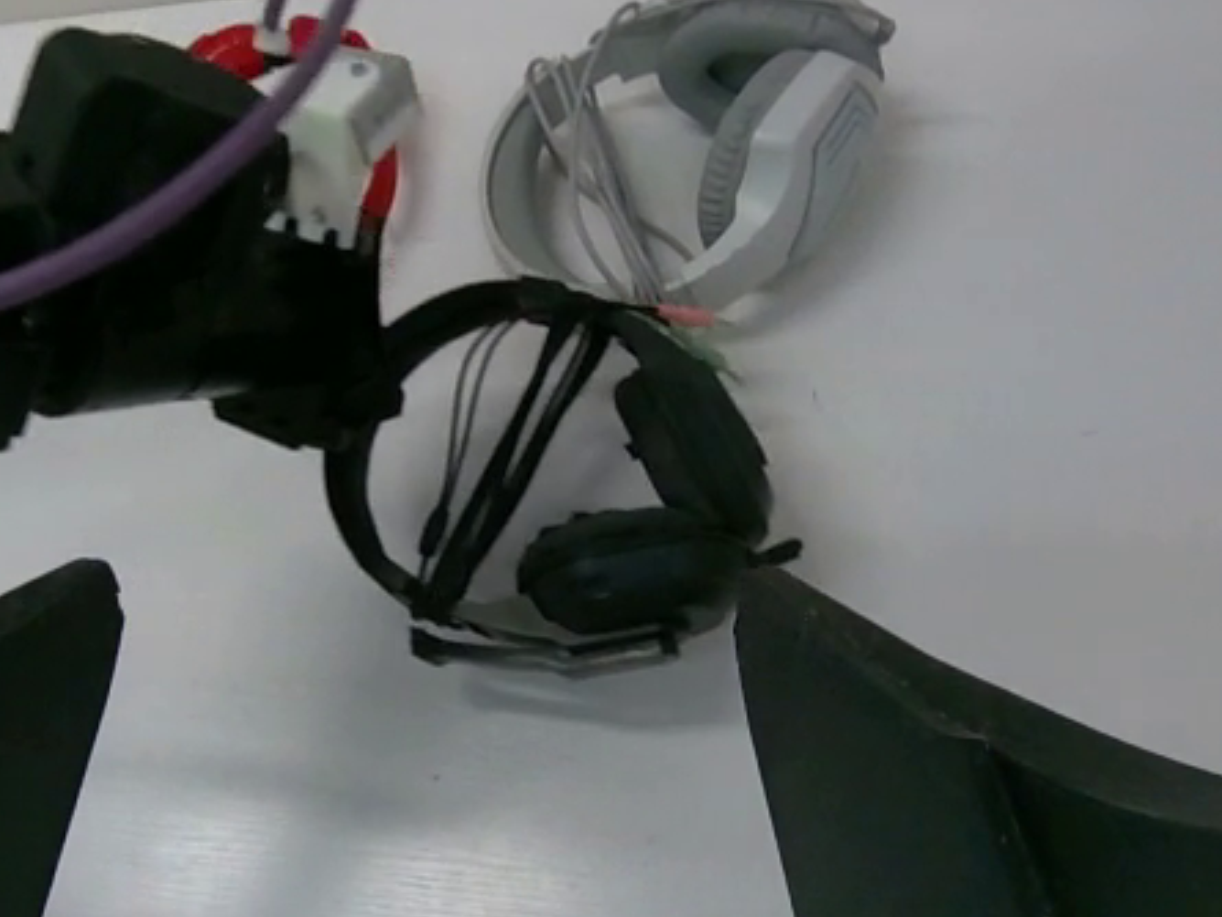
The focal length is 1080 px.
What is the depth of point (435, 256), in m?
0.637
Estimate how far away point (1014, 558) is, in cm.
47.4
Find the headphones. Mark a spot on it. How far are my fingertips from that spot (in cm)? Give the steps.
Where the fingertips would meet: pixel (420, 589), depth ≈ 14.9 cm
Headphones: pixel (619, 583), depth ≈ 39.7 cm
Ahead = object depth − fingertip depth = 39.7 − 14.9 = 24.8 cm
Right of the fingertips ≈ 6.3 cm
Down from the fingertips ≈ 3.0 cm
Total distance = √(ahead² + right² + down²) = √(24.8² + 6.3² + 3.0²) = 25.8 cm
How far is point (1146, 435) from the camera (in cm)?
48.8
